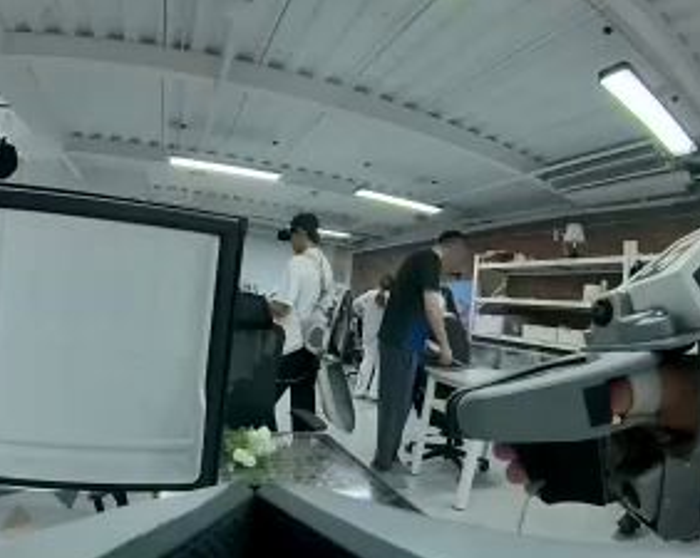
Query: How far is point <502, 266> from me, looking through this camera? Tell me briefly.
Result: About 4.98 m.
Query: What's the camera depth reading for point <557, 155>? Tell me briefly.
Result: Maybe 3.97 m.
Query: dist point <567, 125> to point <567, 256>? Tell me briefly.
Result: They're about 1.60 m apart.
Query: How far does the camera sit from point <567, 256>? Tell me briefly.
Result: Close to 4.30 m.
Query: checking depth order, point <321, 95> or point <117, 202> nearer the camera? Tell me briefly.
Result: Point <117, 202> is nearer the lens.
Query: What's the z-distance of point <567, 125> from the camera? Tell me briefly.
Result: About 3.28 m from the camera.
